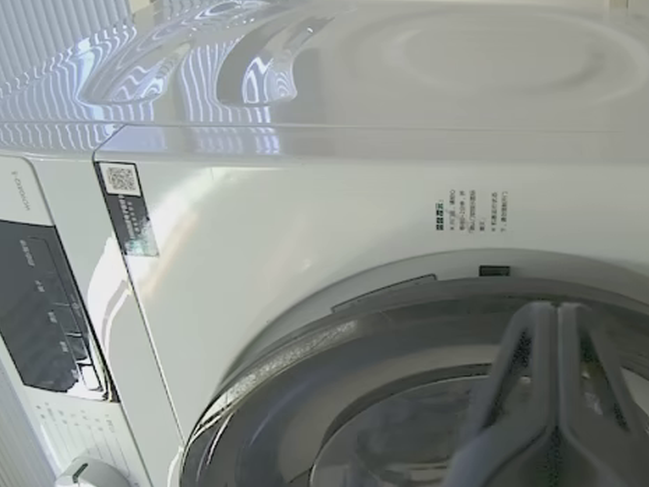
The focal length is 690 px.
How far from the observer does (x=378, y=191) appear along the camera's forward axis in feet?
1.383

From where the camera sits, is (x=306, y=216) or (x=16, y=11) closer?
(x=306, y=216)

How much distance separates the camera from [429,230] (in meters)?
0.429

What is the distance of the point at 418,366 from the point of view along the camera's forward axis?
0.451 metres

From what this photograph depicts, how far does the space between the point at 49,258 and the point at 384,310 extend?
8.75 inches

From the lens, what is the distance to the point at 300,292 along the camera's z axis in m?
0.477

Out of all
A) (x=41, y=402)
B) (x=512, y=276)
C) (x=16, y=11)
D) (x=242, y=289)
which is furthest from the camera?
(x=16, y=11)

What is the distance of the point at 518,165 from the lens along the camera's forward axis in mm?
392

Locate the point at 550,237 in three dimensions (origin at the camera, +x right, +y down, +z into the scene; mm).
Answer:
(139, -2, 412)

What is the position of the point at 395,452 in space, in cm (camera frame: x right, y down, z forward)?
(5.5, 16.0, 53.6)

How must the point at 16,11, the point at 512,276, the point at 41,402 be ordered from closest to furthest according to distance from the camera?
1. the point at 512,276
2. the point at 41,402
3. the point at 16,11

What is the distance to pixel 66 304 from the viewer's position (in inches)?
20.49

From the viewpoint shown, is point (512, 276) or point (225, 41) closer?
point (512, 276)

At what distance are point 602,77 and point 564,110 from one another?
77 mm

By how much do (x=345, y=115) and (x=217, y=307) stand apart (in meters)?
0.153

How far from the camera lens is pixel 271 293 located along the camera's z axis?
0.481 meters

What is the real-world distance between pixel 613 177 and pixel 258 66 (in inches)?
11.79

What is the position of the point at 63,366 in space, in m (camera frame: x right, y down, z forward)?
(-0.175, 0.085, 0.554)

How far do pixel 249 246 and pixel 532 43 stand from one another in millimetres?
299

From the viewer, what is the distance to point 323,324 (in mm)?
437

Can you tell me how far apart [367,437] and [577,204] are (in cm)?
23.9

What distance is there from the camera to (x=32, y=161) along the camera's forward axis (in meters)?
0.465
